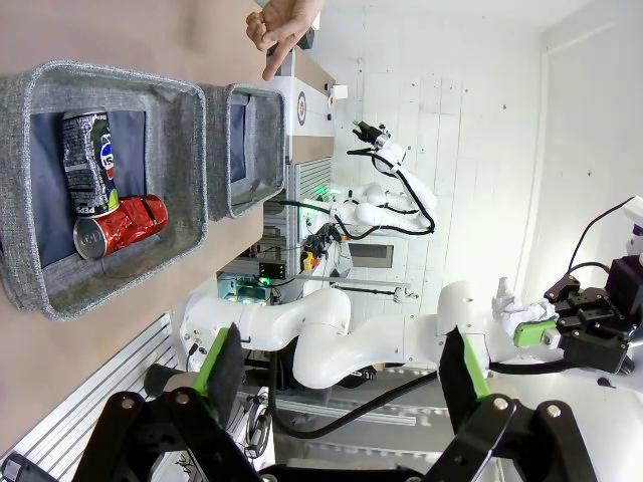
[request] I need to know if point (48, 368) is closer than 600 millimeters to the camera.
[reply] yep
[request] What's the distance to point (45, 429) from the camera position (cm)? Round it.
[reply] 40 centimeters.
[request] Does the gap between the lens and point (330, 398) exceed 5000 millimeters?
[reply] nope
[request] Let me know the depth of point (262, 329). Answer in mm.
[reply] I'd say 818 millimeters.
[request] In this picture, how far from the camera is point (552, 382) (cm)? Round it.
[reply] Approximately 239 centimeters.
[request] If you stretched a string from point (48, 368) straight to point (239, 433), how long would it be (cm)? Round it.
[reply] I get 84 centimeters.
